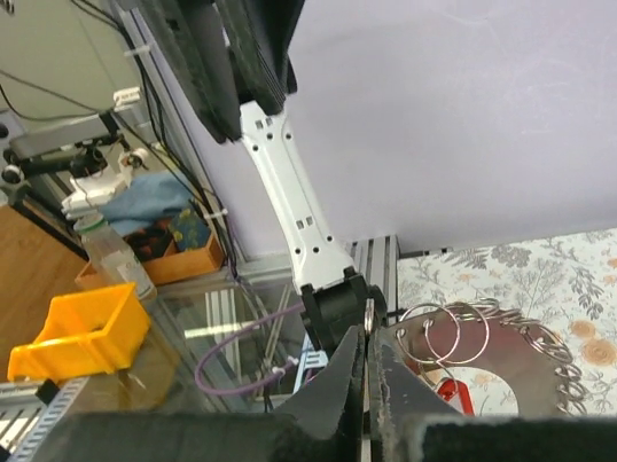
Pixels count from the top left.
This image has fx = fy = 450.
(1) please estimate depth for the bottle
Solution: 0.732 m.
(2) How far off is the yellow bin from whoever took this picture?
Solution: 0.632 m.
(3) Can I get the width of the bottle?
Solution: 0.063 m.
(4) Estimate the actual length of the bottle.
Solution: 0.160 m.
